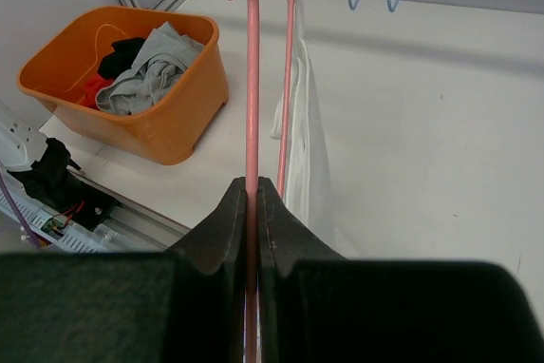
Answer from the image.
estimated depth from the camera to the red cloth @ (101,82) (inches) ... 29.4
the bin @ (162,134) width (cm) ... 39.6
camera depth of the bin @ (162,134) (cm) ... 62.8
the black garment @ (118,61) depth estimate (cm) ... 70.0
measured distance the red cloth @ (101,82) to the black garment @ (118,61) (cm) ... 7.8
